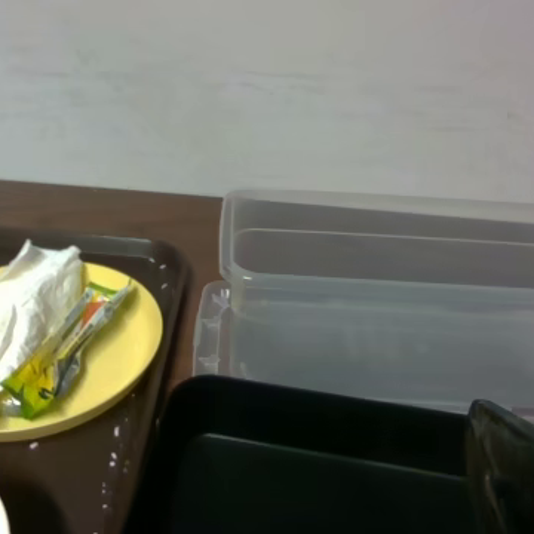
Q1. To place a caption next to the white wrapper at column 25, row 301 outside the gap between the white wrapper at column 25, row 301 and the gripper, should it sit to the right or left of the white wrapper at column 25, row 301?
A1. left

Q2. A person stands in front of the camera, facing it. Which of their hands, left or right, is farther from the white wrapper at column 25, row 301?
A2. left

